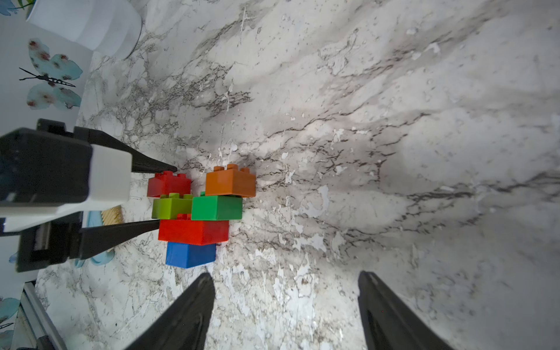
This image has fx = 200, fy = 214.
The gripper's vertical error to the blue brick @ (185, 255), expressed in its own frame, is 4.9 centimetres down.
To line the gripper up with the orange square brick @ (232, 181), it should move 4.0 centimetres left and 1.3 centimetres up.
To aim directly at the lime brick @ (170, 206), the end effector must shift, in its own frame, down.
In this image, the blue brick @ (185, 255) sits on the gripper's left.
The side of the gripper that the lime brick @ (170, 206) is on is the left.
